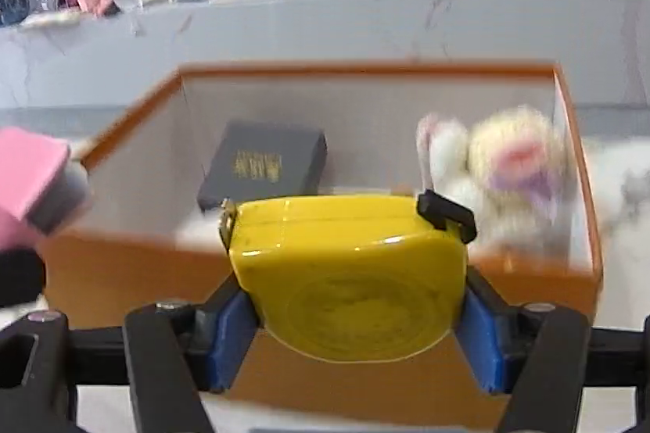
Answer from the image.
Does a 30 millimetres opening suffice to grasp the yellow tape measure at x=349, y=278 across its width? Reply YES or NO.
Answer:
NO.
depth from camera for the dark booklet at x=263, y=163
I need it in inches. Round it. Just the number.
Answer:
16
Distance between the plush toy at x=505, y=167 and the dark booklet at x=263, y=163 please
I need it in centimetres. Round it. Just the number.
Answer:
18
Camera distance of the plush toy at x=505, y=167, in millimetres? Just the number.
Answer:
293
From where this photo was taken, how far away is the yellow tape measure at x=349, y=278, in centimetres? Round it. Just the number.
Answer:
11
